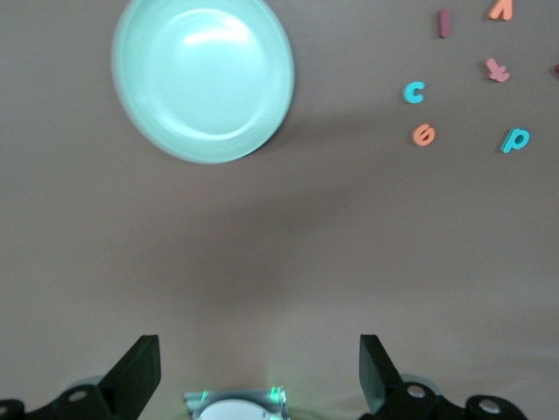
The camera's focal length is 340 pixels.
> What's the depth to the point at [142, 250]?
50.2cm
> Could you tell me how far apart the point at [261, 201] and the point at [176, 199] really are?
11.7cm
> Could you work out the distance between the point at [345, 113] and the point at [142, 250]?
34.7cm
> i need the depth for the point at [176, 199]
46.8cm
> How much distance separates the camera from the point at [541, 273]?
51.3cm
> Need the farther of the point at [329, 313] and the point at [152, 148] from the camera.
the point at [329, 313]
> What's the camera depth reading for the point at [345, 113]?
41.7cm
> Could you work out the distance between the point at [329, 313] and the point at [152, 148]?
36.6cm
